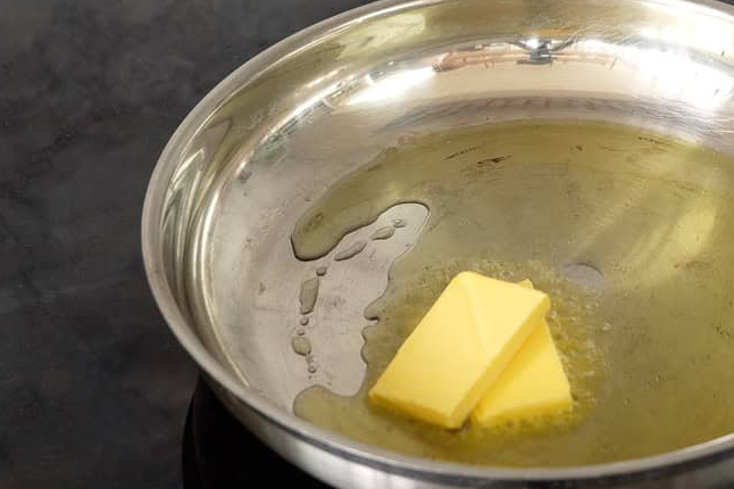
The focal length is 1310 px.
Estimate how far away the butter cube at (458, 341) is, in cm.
57.9
